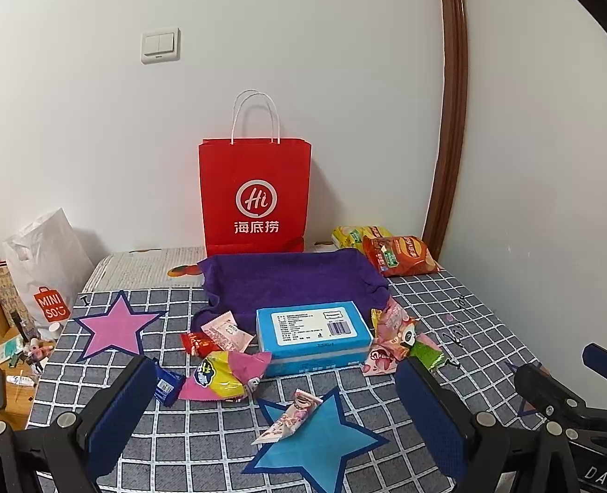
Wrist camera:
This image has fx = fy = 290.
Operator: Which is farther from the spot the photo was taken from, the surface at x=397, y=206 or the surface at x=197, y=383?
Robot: The surface at x=397, y=206 is deeper.
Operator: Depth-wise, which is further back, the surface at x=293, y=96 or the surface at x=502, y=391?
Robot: The surface at x=293, y=96.
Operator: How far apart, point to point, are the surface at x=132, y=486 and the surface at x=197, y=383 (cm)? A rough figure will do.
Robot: About 16 centimetres apart.
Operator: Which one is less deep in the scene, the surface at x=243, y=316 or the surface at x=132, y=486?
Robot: The closer one is the surface at x=132, y=486.
